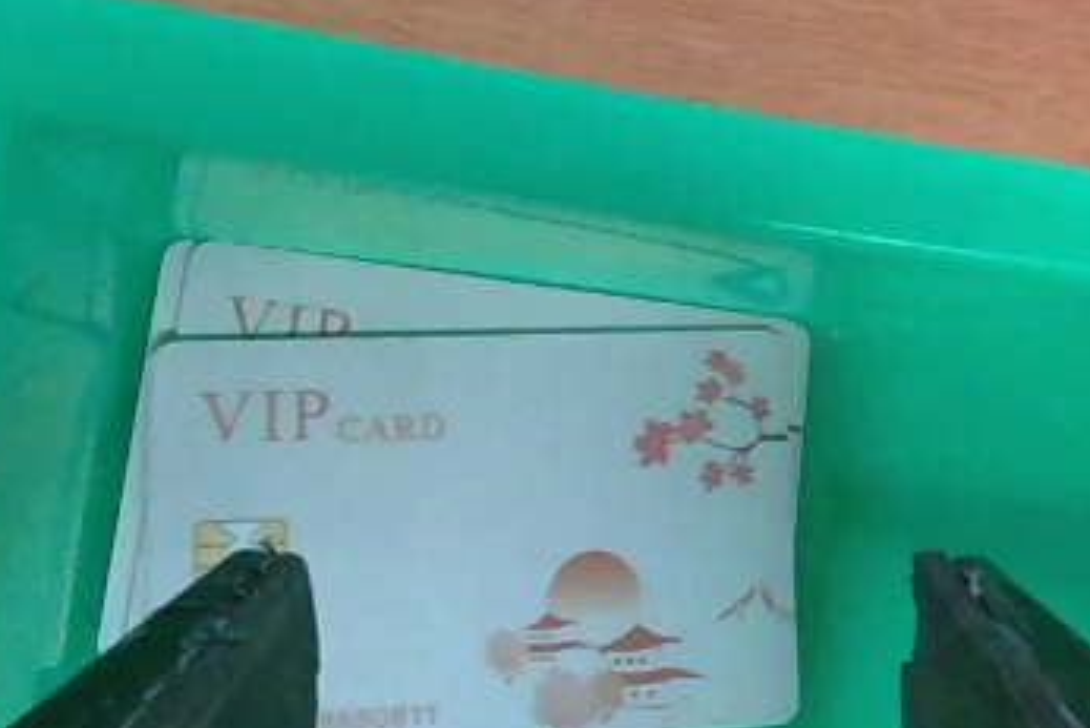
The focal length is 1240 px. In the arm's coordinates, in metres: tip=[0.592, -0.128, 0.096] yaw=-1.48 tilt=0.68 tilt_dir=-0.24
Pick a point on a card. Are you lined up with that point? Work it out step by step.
Card: at (537, 524)
Where the gripper would land if lowered straight down: (473, 537)
Error right in the picture ≈ 0.008 m
Error up in the picture ≈ 0.002 m
Picture right, in the arm's axes = (cos(yaw), sin(yaw)) = (cos(-1.48), sin(-1.48)) = (0.091, -0.996)
Picture up, in the arm's axes = (-sin(yaw), cos(yaw)) = (0.996, 0.091)
Move = error right × picture right + error up × picture up = 0.008 × (0.091, -0.996) + 0.002 × (0.996, 0.091) = (0.003, -0.008) m
New position = tip + move = (0.592, -0.128) + (0.003, -0.008) = (0.595, -0.136) m
Distance to move = √(0.003² + (-0.008)²) = 0.009 m
Lined up (within 0.02 m)? 0.009 < 0.02, so yes
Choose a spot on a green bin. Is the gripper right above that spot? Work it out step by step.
Green bin: at (1047, 345)
Where the gripper would land if lowered straight down: (473, 537)
Error right in the picture ≈ 0.051 m
Error up in the picture ≈ 0.023 m
Picture right, in the arm's axes = (cos(yaw), sin(yaw)) = (cos(-1.48), sin(-1.48)) = (0.091, -0.996)
Picture up, in the arm's axes = (-sin(yaw), cos(yaw)) = (0.996, 0.091)
Move = error right × picture right + error up × picture up = 0.051 × (0.091, -0.996) + 0.023 × (0.996, 0.091) = (0.028, -0.049) m
New position = tip + move = (0.592, -0.128) + (0.028, -0.049) = (0.620, -0.177) m
Distance to move = √(0.028² + (-0.049)²) = 0.056 m
Lined up (within 0.02 m)? 0.056 ≥ 0.02, so no
